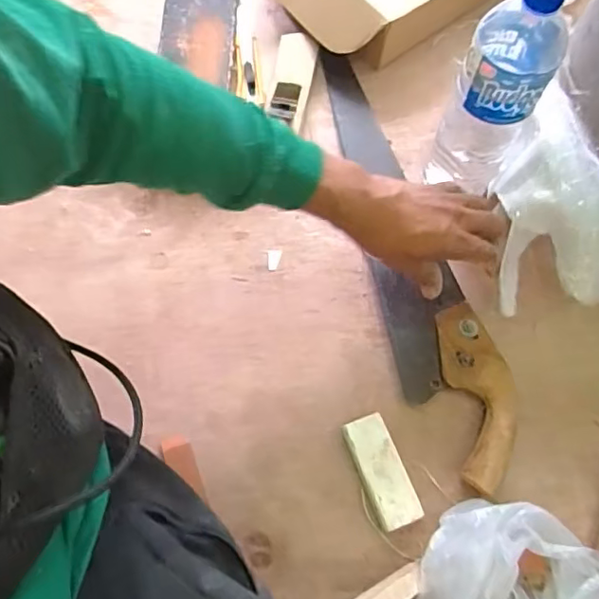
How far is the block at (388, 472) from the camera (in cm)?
53.1
